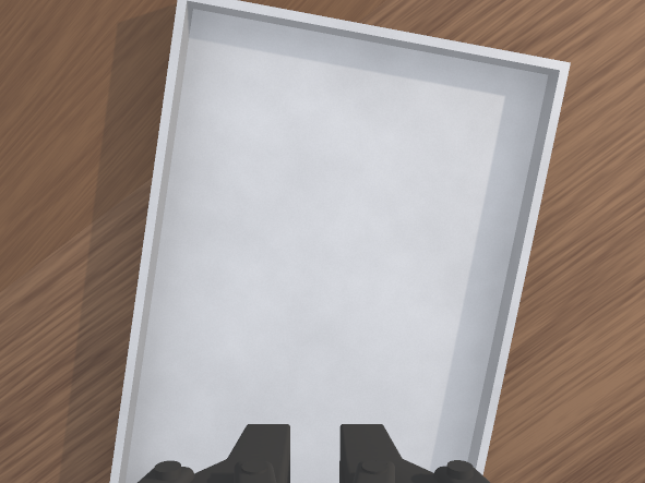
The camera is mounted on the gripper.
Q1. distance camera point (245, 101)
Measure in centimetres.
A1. 31.8 cm

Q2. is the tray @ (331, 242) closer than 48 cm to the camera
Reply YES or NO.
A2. YES

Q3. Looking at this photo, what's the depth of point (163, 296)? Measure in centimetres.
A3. 32.9 cm

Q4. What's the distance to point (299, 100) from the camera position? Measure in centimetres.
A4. 31.8 cm

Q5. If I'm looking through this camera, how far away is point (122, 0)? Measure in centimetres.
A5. 31.5 cm

